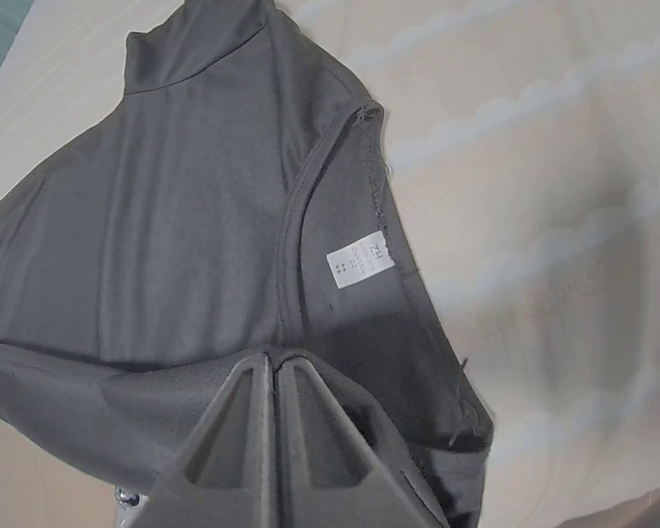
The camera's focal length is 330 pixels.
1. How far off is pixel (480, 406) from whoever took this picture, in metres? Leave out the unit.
0.149
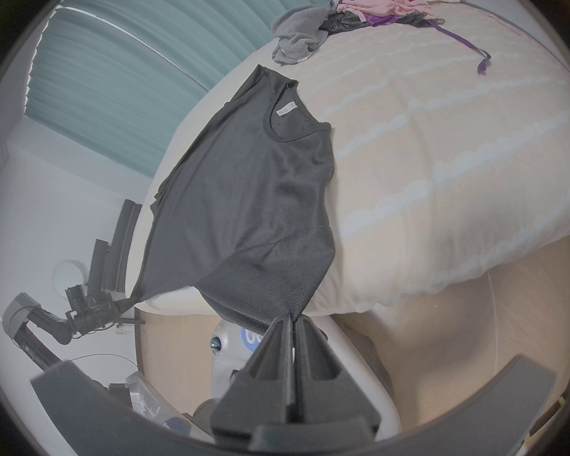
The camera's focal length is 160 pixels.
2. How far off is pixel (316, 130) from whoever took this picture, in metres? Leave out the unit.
0.170
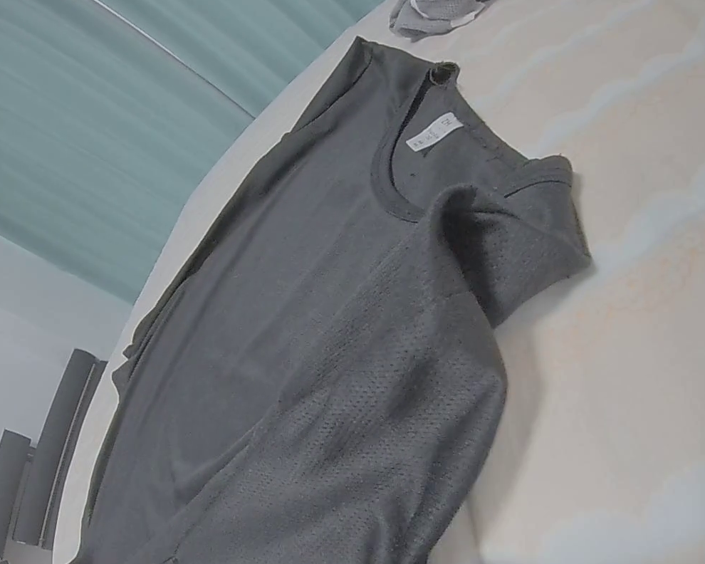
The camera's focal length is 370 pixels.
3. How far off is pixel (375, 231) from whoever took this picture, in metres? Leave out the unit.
0.202
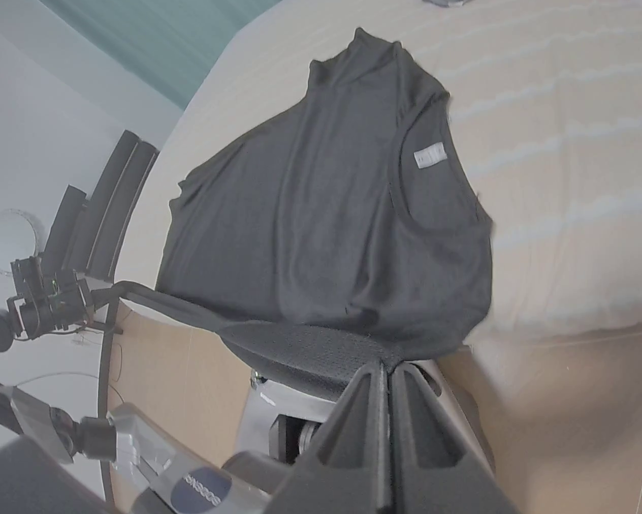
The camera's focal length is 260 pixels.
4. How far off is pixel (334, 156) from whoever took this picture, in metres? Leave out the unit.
0.320
